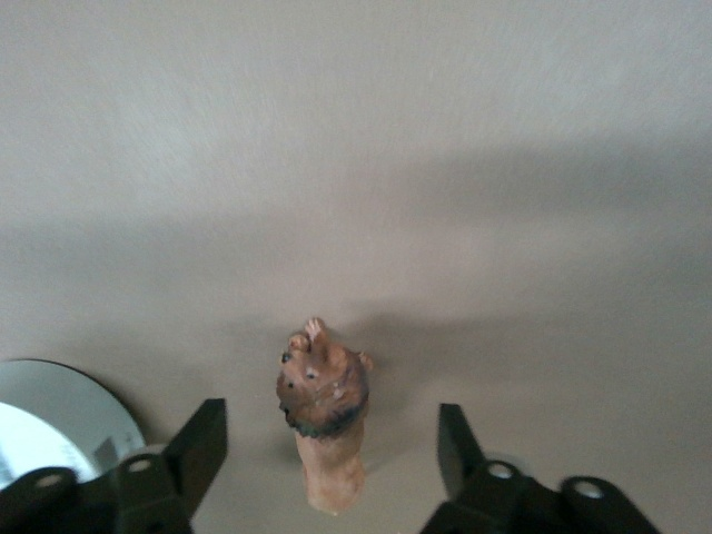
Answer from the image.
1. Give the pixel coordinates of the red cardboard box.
I can't spot any red cardboard box.
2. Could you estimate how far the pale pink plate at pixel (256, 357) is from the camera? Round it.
I can't spot any pale pink plate.
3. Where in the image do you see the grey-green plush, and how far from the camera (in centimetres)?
This photo doesn't show any grey-green plush.
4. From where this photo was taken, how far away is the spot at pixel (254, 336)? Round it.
The depth is 21 centimetres.
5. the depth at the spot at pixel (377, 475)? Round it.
23 centimetres, roughly.
